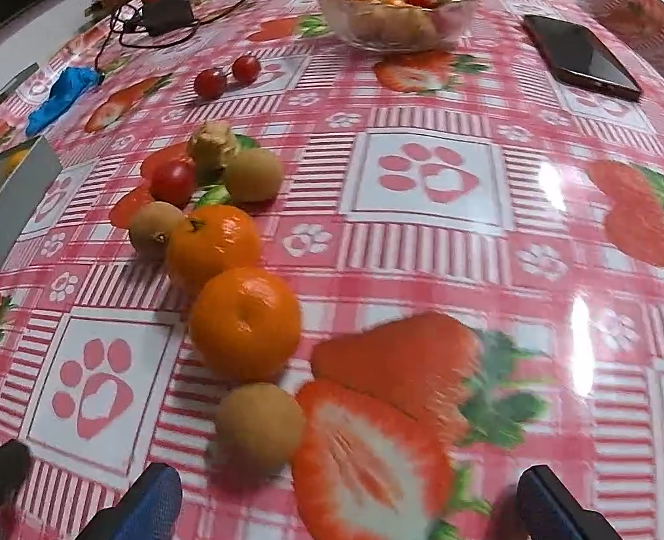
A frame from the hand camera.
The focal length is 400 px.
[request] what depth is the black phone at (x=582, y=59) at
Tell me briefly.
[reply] The black phone at (x=582, y=59) sits 25.2 cm from the camera.
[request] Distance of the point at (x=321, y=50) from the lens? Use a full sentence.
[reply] Seen from the camera, the point at (x=321, y=50) lies at a depth of 29.7 cm.
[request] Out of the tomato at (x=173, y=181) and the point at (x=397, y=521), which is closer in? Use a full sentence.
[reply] The tomato at (x=173, y=181) and the point at (x=397, y=521) differ in depth, and the closer of them is the point at (x=397, y=521).
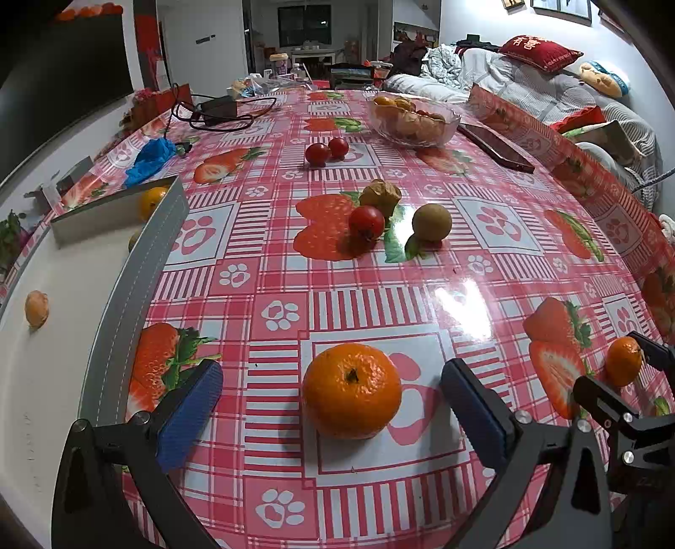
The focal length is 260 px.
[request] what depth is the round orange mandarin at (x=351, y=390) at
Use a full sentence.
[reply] The round orange mandarin at (x=351, y=390) sits 7.9 cm from the camera.
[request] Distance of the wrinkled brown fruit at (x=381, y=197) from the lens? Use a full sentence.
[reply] Seen from the camera, the wrinkled brown fruit at (x=381, y=197) lies at a depth of 16.1 cm.
